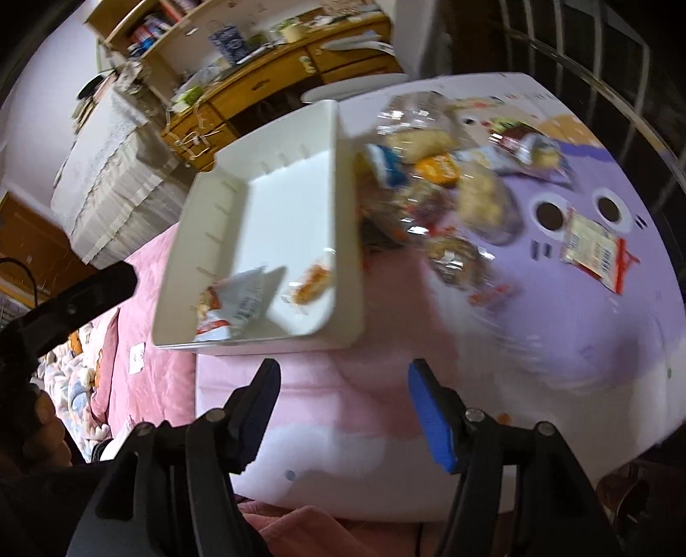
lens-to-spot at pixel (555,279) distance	19.0 cm
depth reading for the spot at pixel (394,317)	24.2 cm
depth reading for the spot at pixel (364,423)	21.8 cm
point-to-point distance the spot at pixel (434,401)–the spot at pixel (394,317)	16.2 cm
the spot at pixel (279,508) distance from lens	21.3 cm
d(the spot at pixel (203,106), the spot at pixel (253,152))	91.6 cm
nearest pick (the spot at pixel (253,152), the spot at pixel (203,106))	the spot at pixel (253,152)
